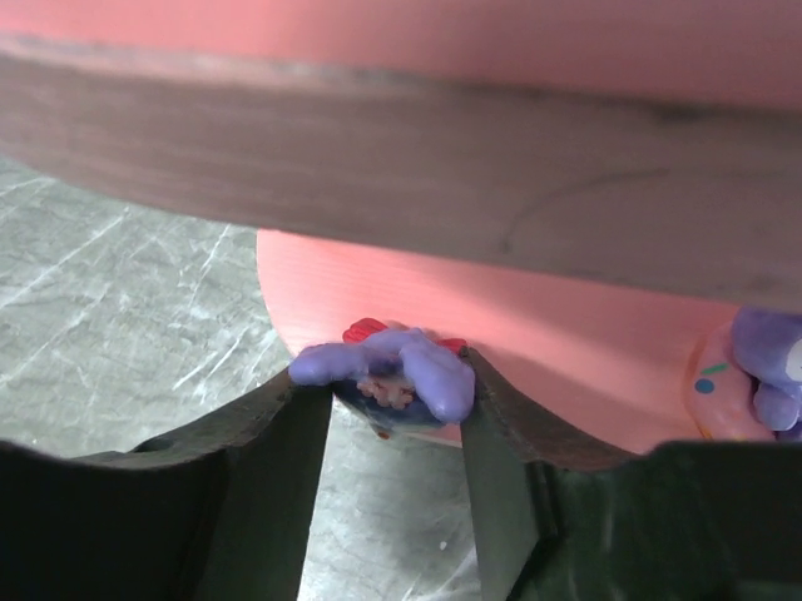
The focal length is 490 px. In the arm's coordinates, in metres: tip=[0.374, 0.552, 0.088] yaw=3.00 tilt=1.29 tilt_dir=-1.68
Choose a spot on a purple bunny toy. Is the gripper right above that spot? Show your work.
Purple bunny toy: pixel (767, 337)
Where the gripper would land: (392, 359)
Gap right in the picture ~ 0.106 m
Gap up in the picture ~ 0.001 m
Picture right, in the arm's axes = (cos(yaw), sin(yaw)) = (cos(3.00), sin(3.00)) = (-0.990, 0.141)
Picture up, in the arm's axes = (-sin(yaw), cos(yaw)) = (-0.141, -0.990)
Move = gap right * picture right + gap up * picture up = 0.106 * (-0.990, 0.141) + 0.001 * (-0.141, -0.990) = (-0.105, 0.014) m
New position = tip + move = (0.374, 0.552) + (-0.105, 0.014) = (0.269, 0.566) m
Length of the move = sqrt((-0.105)**2 + 0.014**2) = 0.106 m
Lined up (within 0.02 m)? 0.106 >= 0.02, so no
